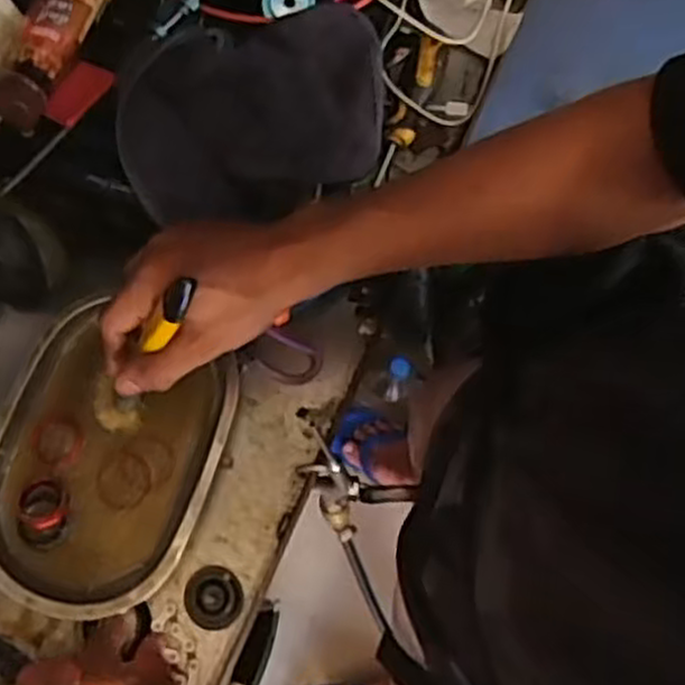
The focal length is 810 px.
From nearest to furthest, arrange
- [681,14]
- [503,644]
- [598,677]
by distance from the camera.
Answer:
1. [598,677]
2. [503,644]
3. [681,14]

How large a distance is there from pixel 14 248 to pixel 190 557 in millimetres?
254

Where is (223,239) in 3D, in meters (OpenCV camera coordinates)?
(-0.074, -0.064, 0.489)

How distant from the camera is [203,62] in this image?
1.765 feet

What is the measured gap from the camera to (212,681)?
544 mm

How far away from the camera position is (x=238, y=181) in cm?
57.0

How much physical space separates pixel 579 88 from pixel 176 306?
1.957 feet

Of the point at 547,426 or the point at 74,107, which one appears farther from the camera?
the point at 74,107

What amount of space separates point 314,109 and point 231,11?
12.1 cm

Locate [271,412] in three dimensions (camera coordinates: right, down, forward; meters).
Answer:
(-0.054, 0.048, 0.594)

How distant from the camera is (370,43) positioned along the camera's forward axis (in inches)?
23.44

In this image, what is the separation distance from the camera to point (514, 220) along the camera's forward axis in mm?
471

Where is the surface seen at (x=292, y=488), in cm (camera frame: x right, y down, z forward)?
(-3.8, 9.7, 57.6)

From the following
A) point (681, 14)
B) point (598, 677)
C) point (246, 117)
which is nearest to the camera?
point (598, 677)

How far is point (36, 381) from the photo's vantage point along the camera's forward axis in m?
0.57

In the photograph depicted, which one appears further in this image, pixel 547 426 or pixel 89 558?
pixel 89 558

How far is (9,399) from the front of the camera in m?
0.56

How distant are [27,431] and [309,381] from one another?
0.20 meters

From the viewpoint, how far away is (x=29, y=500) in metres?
0.55

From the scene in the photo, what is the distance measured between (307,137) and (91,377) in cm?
23.7

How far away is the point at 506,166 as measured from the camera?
0.46m

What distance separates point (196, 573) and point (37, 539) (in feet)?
0.37

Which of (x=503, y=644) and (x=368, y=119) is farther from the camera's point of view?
(x=368, y=119)
